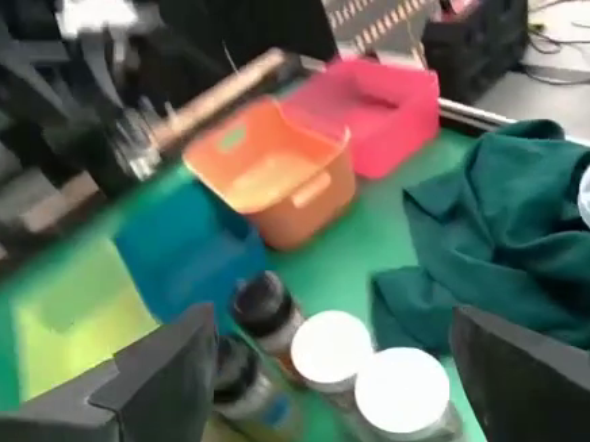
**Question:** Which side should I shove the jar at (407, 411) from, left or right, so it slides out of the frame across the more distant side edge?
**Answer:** right

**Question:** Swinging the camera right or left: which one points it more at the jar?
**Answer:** right

